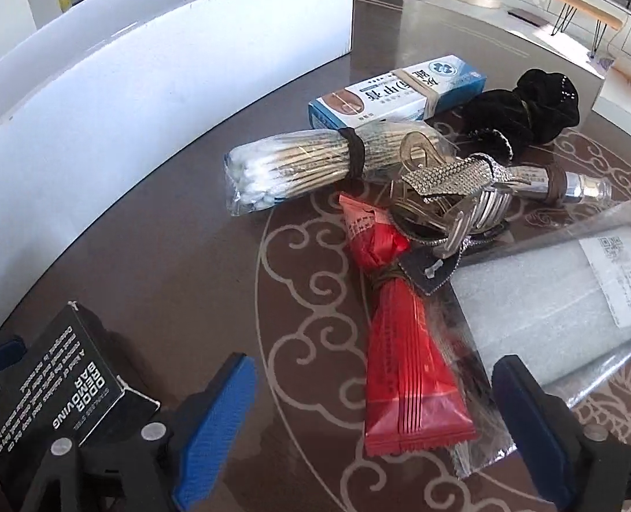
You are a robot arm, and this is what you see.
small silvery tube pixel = 568,185
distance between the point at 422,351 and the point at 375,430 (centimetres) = 3.6
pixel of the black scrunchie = 528,110
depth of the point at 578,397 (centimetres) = 12.4
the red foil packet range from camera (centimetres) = 12.3
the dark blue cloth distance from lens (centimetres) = no dark blue cloth in this image
